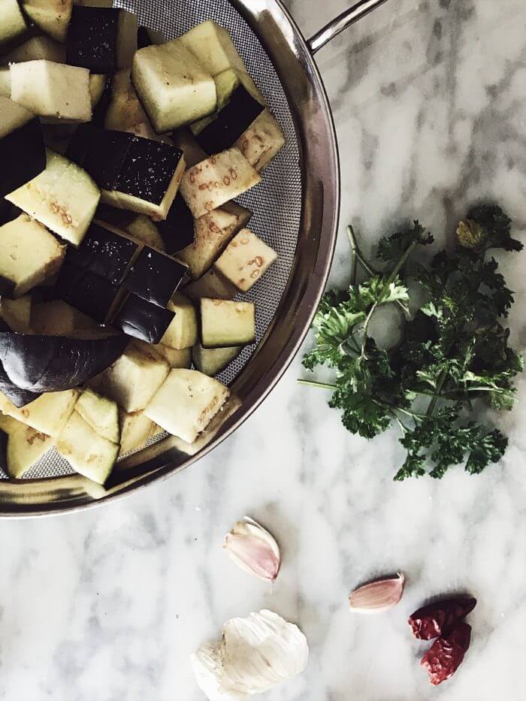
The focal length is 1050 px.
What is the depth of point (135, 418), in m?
0.40
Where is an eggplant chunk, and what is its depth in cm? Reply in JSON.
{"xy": [60, 198], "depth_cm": 37.2}
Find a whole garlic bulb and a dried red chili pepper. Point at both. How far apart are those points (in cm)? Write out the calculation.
Whole garlic bulb: pixel (250, 657), depth ~ 45.7 cm
Dried red chili pepper: pixel (439, 617), depth ~ 45.3 cm
Difference across the image ~ 8.4 cm
Depth difference = 45.7 - 45.3 = 0.4 cm
Straight-line distance = sqrt(difference across the image**2 + depth difference**2) = sqrt(8.4**2 + 0.4**2) = 8.4 cm
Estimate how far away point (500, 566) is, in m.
0.46
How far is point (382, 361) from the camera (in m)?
0.43
